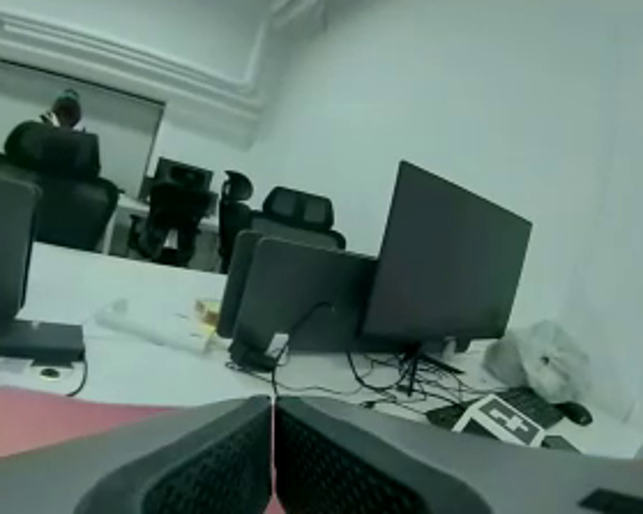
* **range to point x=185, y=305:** 0.86 metres
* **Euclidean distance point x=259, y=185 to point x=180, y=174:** 0.87 metres
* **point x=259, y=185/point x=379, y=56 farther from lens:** Point x=259, y=185
